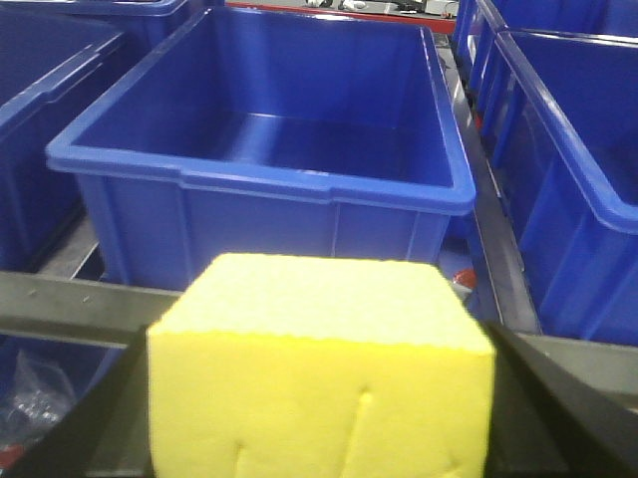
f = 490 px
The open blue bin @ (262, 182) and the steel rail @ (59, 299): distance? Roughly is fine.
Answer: 0.26 m
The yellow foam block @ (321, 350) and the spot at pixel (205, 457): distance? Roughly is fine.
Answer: 0.03 m
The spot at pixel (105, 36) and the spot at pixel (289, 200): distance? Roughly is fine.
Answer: 0.41 m
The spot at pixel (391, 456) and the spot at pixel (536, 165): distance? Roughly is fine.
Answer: 0.54 m
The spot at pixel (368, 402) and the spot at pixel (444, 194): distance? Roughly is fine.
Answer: 0.35 m
